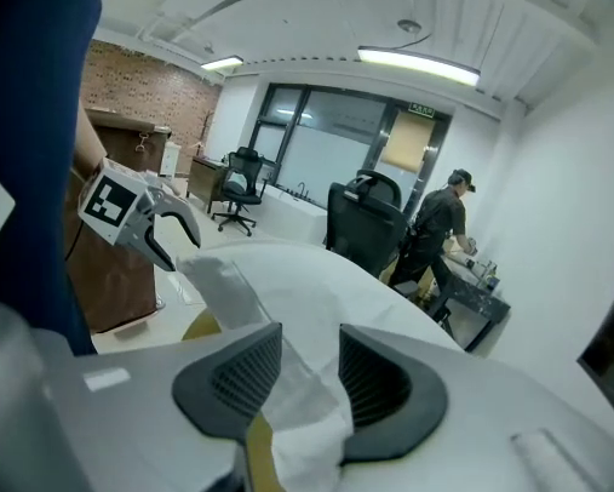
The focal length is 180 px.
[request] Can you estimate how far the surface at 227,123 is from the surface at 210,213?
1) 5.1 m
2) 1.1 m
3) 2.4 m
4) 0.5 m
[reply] 3
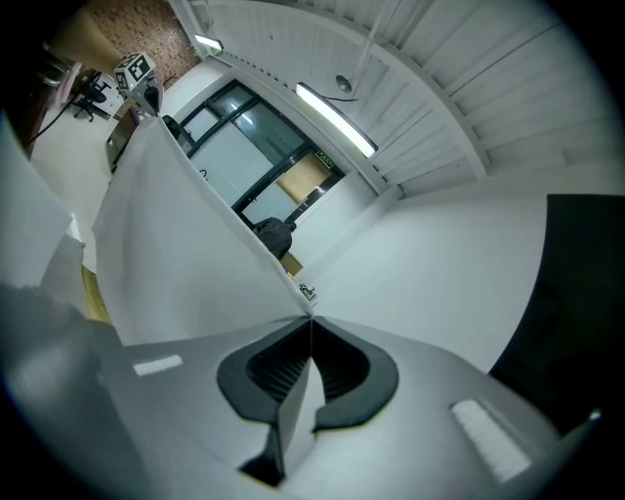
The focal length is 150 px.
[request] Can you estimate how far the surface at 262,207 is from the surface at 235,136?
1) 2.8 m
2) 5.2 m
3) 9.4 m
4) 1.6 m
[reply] 4
